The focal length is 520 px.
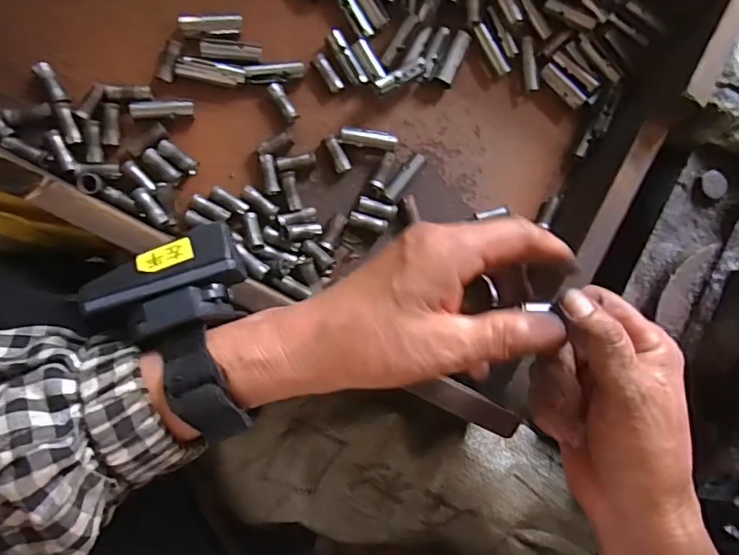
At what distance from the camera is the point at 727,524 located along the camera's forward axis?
0.272m

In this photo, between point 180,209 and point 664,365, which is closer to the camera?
point 664,365

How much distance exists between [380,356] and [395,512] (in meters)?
0.186

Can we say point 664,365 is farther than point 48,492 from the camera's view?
Yes

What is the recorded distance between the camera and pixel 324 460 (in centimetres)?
35.0

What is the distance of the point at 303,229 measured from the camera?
0.333 meters

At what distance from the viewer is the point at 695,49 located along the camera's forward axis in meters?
0.313

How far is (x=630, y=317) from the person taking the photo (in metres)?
0.264

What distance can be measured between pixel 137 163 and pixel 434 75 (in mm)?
198

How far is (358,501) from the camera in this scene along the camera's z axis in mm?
358

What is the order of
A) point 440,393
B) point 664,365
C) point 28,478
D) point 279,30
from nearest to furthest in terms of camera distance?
point 28,478 < point 664,365 < point 440,393 < point 279,30

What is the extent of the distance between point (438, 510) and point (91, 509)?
0.223 metres

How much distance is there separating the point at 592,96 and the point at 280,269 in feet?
0.823

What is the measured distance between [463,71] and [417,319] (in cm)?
21.7

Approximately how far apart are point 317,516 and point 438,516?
0.083 metres

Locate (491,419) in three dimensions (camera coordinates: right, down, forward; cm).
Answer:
(7.4, 8.6, 31.7)

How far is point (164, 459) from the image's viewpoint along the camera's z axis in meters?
0.233

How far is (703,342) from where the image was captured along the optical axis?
0.331 meters

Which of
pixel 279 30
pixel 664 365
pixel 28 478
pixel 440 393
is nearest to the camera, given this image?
pixel 28 478

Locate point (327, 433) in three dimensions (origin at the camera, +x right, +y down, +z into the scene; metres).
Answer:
(-0.028, 0.104, 0.348)

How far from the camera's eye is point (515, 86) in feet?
1.215

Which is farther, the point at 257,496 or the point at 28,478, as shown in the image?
the point at 257,496

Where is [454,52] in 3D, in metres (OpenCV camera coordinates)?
(0.057, -0.151, 0.351)
